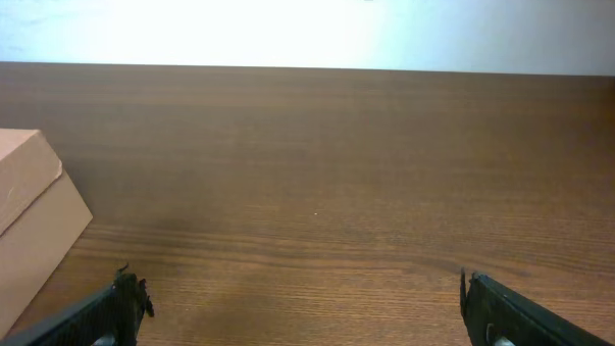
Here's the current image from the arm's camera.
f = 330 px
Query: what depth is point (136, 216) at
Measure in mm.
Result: Maybe 317 mm.
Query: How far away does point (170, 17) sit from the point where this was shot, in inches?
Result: Roughly 21.6 in from the viewpoint.
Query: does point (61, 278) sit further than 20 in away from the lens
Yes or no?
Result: no
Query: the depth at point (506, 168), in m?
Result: It's roughly 0.382 m from the lens.
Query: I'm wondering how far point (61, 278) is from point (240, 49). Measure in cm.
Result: I'd say 44.5 cm.
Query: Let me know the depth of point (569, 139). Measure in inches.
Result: It's about 17.0 in away.
